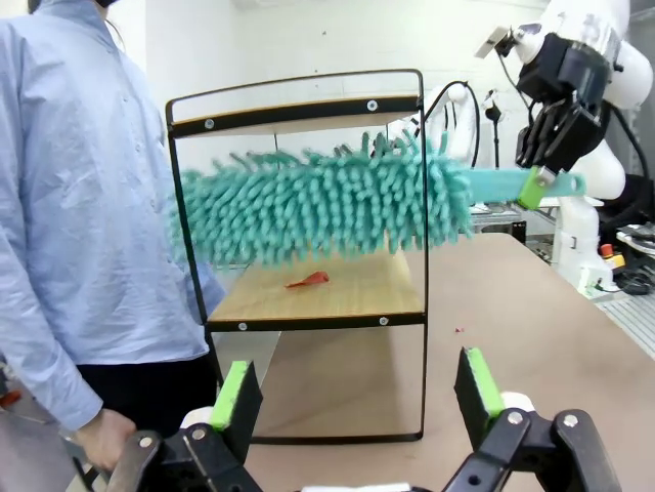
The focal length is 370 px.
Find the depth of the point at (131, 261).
It's about 44.6 cm away.
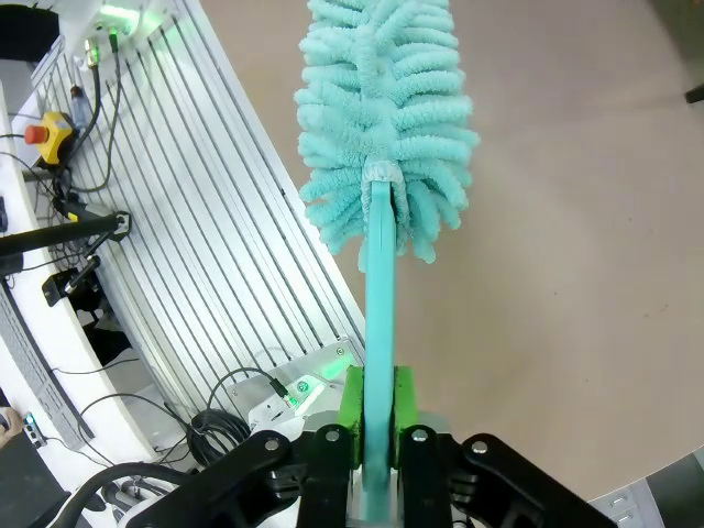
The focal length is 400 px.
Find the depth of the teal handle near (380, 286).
It's about 12.3 cm away.
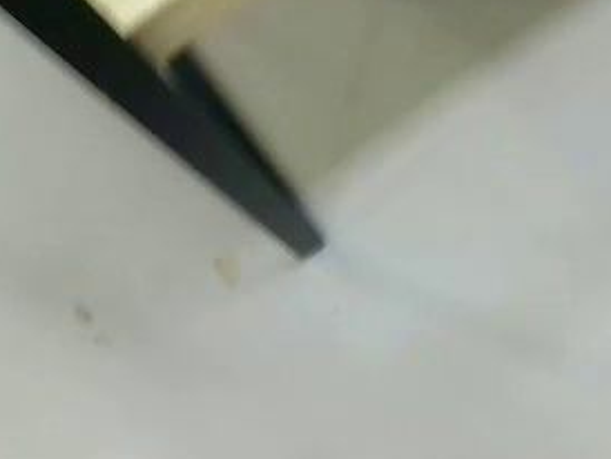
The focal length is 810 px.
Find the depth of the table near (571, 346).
It's about 26.4 cm away.
